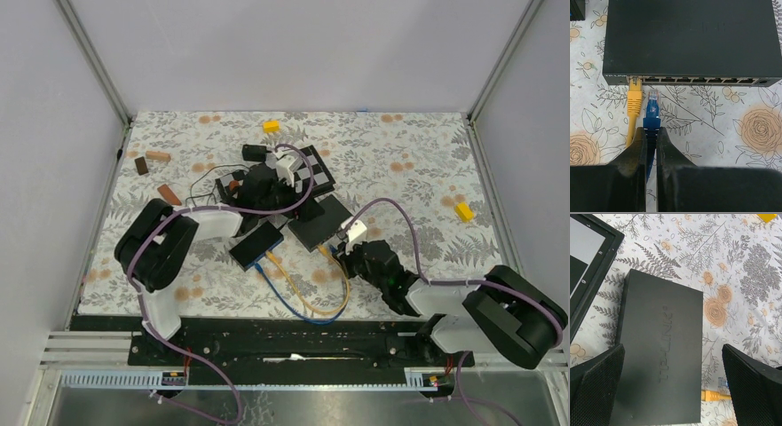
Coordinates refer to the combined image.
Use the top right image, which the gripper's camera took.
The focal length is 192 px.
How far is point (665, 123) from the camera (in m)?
0.178
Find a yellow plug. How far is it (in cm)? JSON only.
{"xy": [634, 94], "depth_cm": 16.6}
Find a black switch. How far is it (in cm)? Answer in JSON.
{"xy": [694, 39], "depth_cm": 17.2}
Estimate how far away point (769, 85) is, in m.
0.183
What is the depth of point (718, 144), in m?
0.173
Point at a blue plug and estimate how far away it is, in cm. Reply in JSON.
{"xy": [653, 103], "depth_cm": 14.2}
